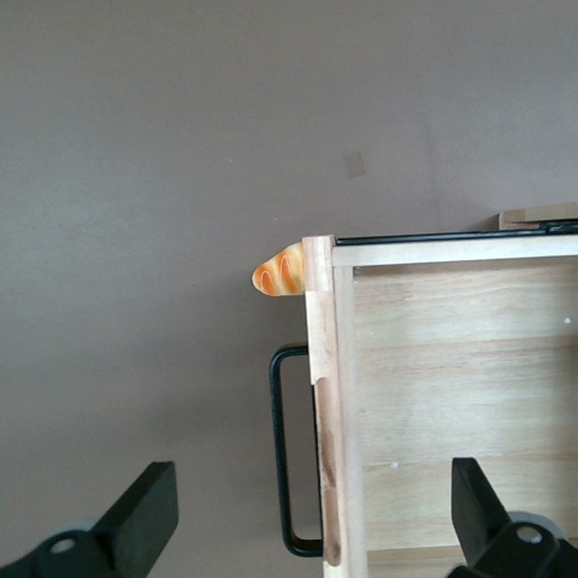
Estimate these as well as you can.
Input: sideways move needed to align with the small toy bread roll? I need it in mm. Use signs: + is right.
Output: -65
Input: The gripper must shift which way to line up with the curved black handle, left or right?
Output: left
Input: What's the distance to the curved black handle from the camera position? I need it in mm.
Output: 360
Input: In the end effector frame, what up/down move lines me up with the small toy bread roll? I need it in mm. Count up as positive.
Output: +10
